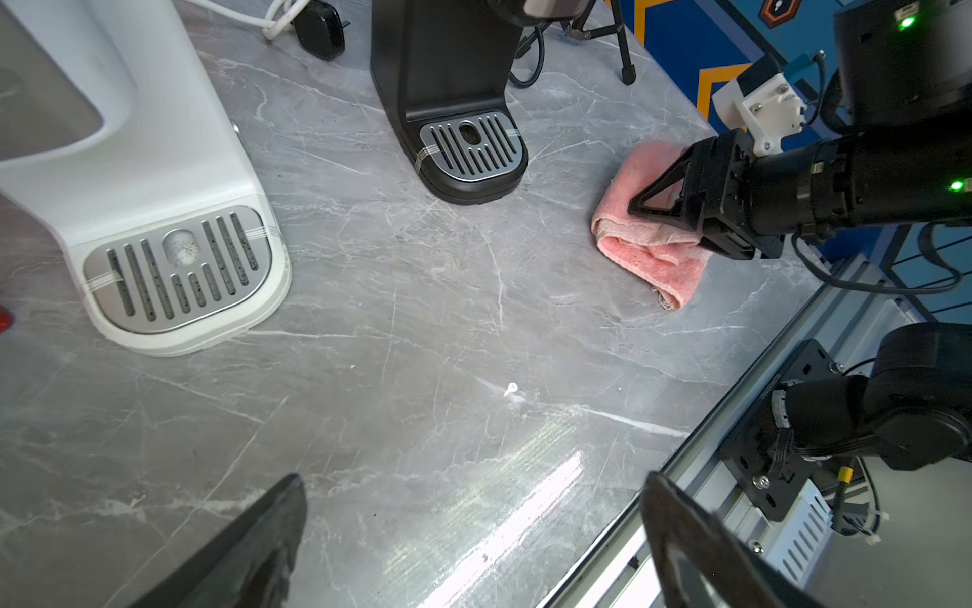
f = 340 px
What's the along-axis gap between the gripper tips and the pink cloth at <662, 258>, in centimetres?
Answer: Something like 25.7 cm.
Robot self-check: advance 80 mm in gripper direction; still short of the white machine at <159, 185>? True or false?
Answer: true
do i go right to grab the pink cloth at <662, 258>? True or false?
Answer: true
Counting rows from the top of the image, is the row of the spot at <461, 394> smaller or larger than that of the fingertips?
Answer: The row number is smaller for the spot at <461, 394>.
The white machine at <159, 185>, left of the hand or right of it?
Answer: That's left.
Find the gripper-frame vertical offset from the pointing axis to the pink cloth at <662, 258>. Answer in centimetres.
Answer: Go 3.1 cm down.
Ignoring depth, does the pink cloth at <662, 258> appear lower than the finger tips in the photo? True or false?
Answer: False.
